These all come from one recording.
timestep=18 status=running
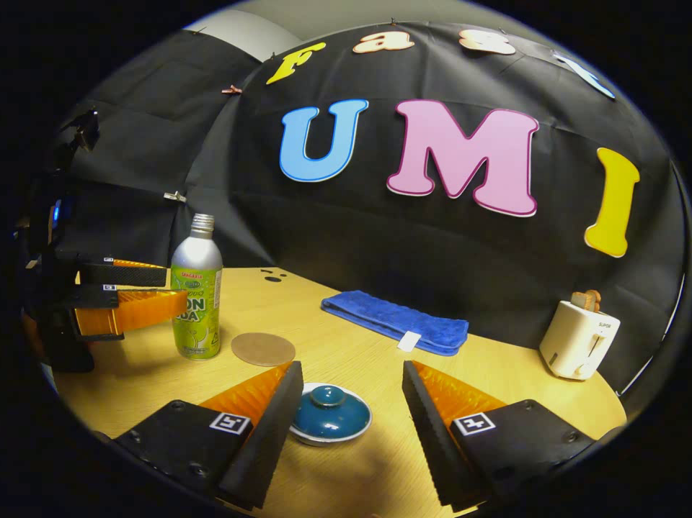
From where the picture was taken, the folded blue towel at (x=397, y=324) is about 49.2 centimetres away.
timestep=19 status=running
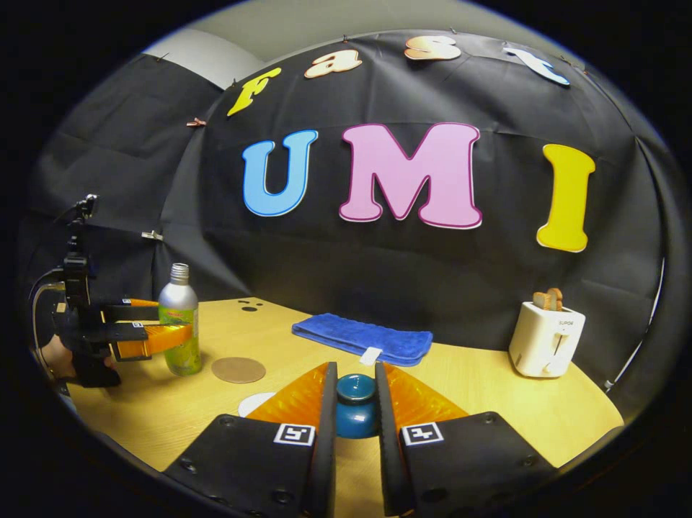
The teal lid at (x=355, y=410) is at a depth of 9.3 centimetres.
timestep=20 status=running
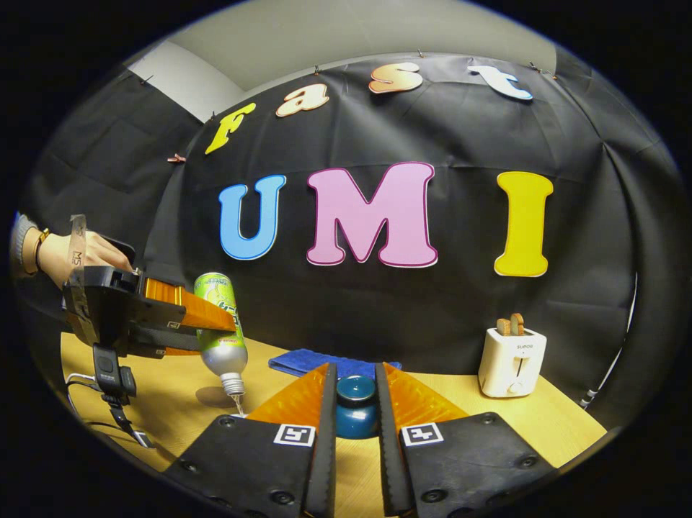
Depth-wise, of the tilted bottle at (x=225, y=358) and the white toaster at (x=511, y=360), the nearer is the tilted bottle.
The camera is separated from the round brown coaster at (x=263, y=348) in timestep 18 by 32.5 centimetres.
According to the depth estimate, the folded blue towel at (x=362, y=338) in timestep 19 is 55.8 centimetres from the camera.
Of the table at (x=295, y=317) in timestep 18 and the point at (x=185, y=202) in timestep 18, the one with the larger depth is the point at (x=185, y=202) in timestep 18.
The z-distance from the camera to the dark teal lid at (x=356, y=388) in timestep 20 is 10.5 centimetres.
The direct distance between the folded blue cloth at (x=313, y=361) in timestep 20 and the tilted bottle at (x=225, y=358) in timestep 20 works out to 46.6 centimetres.
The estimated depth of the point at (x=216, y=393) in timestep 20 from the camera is 35.9 centimetres.
